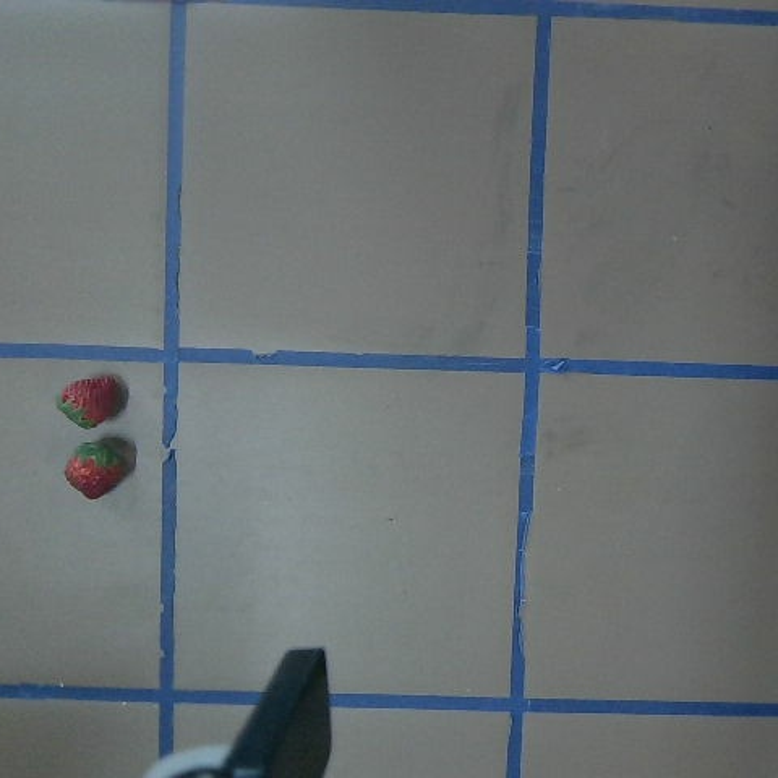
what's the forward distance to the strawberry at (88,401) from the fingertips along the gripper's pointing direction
The along-axis distance from the fingertips to the strawberry at (88,401) works out to 0.319 metres.
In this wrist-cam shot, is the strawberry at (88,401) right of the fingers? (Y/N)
N
